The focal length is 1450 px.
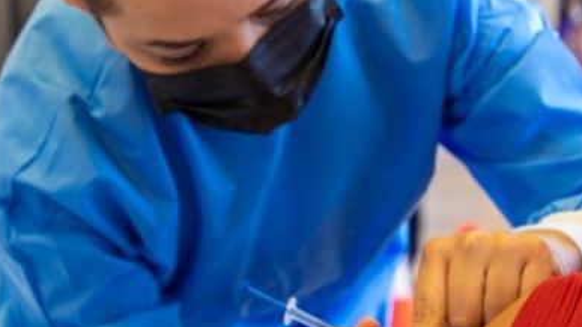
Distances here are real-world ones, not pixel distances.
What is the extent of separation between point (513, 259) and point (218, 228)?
45 centimetres

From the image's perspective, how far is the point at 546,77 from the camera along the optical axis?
4.38ft

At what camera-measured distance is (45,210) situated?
1.22 metres

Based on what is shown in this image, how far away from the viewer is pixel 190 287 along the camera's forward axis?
1.36 metres

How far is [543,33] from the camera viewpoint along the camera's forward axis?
1.39 meters

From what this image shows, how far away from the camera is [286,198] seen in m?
1.36

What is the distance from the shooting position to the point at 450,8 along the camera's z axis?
53.0 inches

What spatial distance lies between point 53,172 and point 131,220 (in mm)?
82

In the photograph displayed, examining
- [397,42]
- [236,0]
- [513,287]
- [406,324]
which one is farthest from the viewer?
[406,324]

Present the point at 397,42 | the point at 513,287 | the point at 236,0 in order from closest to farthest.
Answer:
the point at 513,287 < the point at 236,0 < the point at 397,42

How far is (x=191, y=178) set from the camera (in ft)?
4.29

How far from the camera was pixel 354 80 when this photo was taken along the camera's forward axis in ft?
4.38

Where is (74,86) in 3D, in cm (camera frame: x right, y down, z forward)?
(-19, -7, 126)

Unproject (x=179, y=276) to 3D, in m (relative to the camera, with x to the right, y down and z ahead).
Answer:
(-0.10, 0.11, 1.36)

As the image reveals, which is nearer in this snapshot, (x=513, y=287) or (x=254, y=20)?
(x=513, y=287)

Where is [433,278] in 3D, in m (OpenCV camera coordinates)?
(0.09, 0.07, 0.94)

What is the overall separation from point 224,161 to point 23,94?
188 millimetres

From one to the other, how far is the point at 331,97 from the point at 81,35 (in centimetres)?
23

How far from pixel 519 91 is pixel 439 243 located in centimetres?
40

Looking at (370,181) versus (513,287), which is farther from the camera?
(370,181)

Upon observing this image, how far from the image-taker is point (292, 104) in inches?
50.1

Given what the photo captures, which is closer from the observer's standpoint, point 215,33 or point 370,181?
point 215,33

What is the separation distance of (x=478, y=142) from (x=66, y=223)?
0.41 metres
